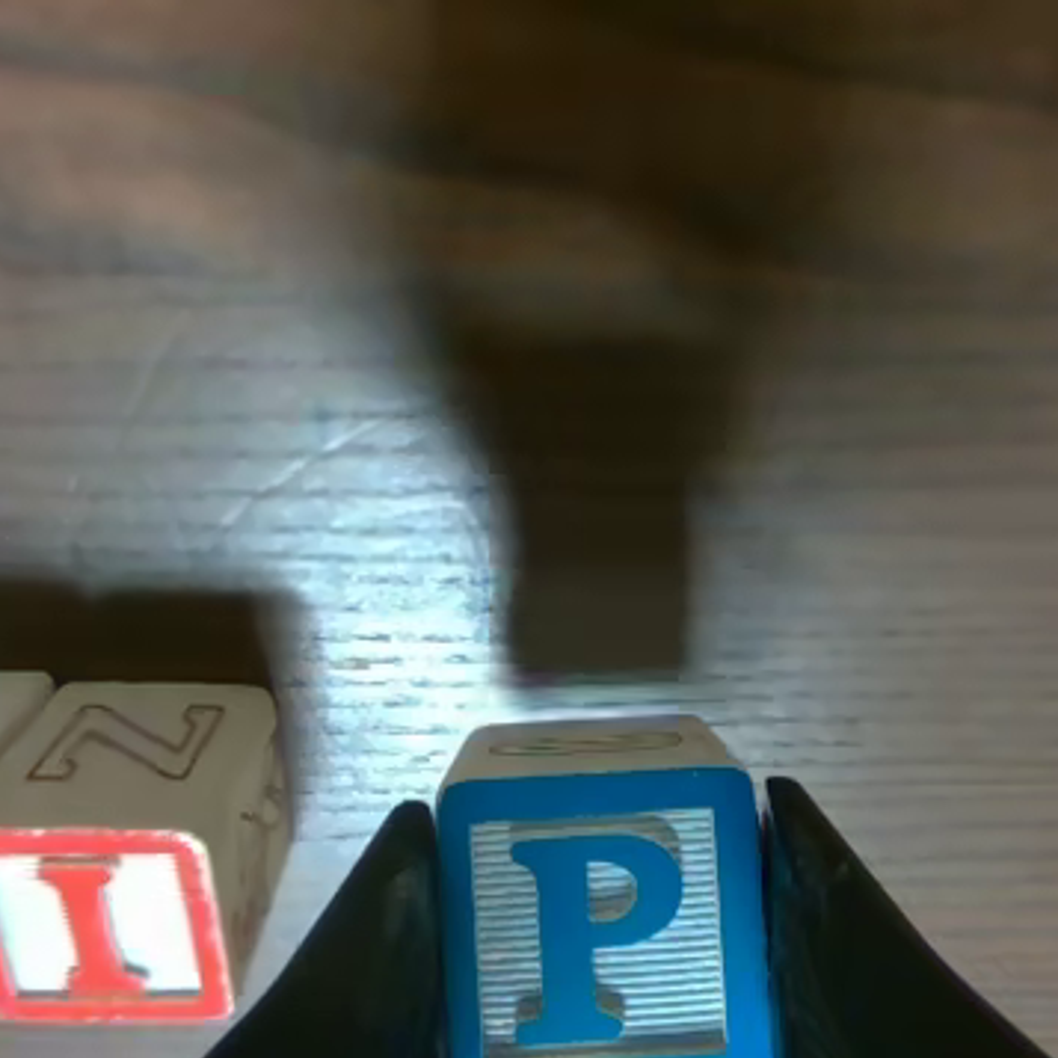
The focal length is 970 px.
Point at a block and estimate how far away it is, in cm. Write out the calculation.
Pixel: (600, 854)
Edges: (442, 903), (759, 889)
Apparent span = sqrt((759 - 442)^2 + (903 - 889)^2) = 317 px
Actual span: about 2.8 cm
Depth = focal length * actual span / apparent span = 970 * 2.8 / 317 = 8.6 cm
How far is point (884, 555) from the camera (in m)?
0.128
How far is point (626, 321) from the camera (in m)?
0.115
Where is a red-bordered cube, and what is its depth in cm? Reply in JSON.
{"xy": [87, 902], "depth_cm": 11.0}
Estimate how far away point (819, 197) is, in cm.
11.0
